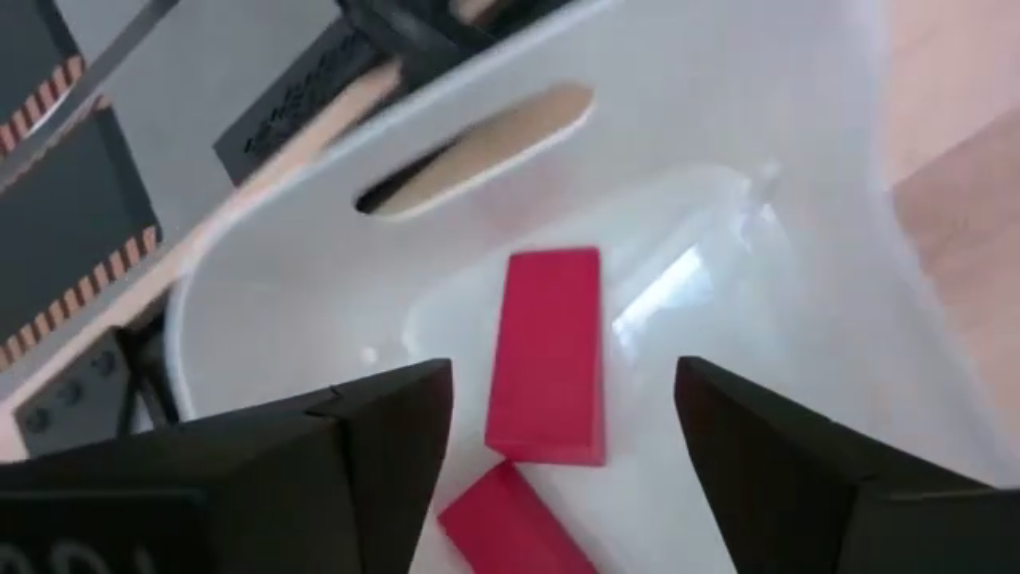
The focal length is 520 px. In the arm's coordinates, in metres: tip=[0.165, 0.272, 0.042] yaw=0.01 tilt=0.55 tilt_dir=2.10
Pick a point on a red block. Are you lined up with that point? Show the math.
Red block: at (544, 424)
Going straight down, the gripper lands at: (593, 375)
Error right in the picture ≈ -0.014 m
Error up in the picture ≈ -0.014 m
Picture right, in the arm's axes = (cos(yaw), sin(yaw)) = (cos(0.01), sin(0.01)) = (1.000, 0.010)
Picture up, in the arm's axes = (-sin(yaw), cos(yaw)) = (-0.010, 1.000)
Move = error right × picture right + error up × picture up = -0.014 × (1.000, 0.010) + (-0.014) × (-0.010, 1.000) = (-0.014, -0.014) m
New position = tip + move = (0.165, 0.272) + (-0.014, -0.014) = (0.151, 0.258) m
Length of the move = √((-0.014)² + (-0.014)²) = 0.01980 m
Lined up (within 0.02 m)? 0.01980 < 0.02, so yes
